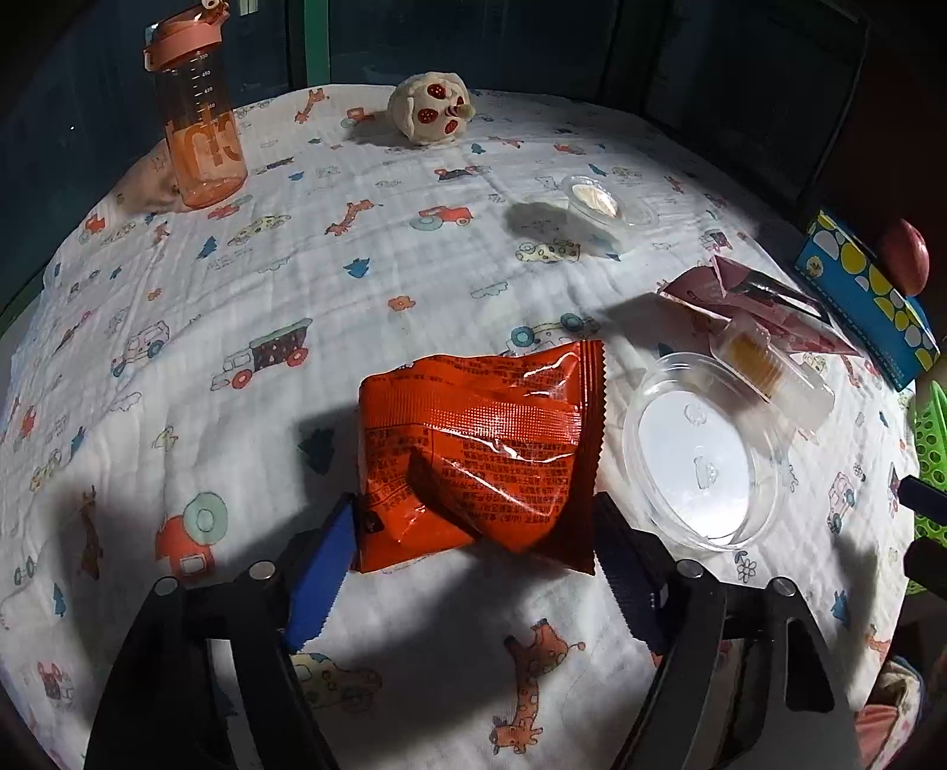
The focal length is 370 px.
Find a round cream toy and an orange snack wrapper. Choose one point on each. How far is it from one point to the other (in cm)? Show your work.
Round cream toy: pixel (429, 108), depth ≈ 26.7 cm
Orange snack wrapper: pixel (488, 445), depth ≈ 10.3 cm
Offset in the image plane ≈ 30.2 cm
Depth offset = 26.7 - 10.3 = 16.4 cm
Distance = √(offset in the image plane² + depth offset²) = √(30.2² + 16.4²) = 34.4 cm
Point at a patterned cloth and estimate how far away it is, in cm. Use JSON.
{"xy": [192, 362], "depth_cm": 14.9}
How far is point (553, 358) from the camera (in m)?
0.114
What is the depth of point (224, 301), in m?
0.174
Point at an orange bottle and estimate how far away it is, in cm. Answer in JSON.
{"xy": [202, 164], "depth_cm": 20.9}
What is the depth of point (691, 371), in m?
0.172
